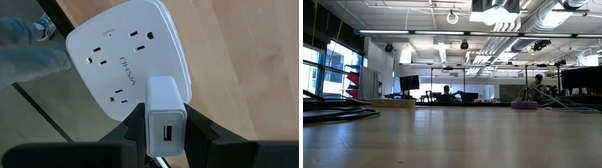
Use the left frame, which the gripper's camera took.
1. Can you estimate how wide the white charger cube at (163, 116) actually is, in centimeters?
2.2 cm
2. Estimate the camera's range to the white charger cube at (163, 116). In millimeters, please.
79 mm
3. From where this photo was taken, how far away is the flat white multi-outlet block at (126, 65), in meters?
0.141 m
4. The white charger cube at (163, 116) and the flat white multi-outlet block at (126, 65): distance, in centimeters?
7.6 cm
